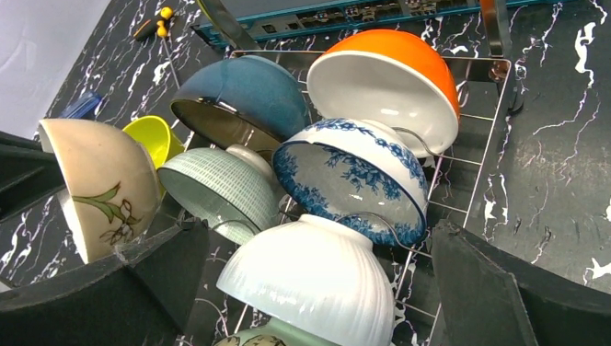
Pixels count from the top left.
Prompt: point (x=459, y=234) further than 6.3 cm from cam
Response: Yep

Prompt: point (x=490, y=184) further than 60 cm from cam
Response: Nope

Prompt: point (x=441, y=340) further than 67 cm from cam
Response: Nope

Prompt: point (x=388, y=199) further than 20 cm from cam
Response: Yep

